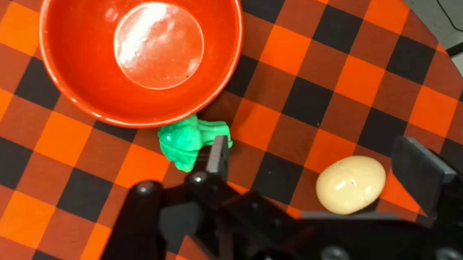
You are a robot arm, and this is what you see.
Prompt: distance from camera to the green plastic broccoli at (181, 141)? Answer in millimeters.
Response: The depth is 243 millimeters.

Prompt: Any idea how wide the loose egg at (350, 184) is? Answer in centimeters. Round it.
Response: 4 centimeters wide.

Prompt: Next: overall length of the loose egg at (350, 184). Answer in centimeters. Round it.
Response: 6 centimeters, roughly.

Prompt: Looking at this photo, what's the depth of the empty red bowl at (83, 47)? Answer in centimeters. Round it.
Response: I'd estimate 27 centimeters.

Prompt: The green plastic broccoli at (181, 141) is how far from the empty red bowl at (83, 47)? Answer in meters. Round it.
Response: Roughly 0.13 meters in a straight line.

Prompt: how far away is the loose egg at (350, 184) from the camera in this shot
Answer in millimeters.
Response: 250 millimeters.

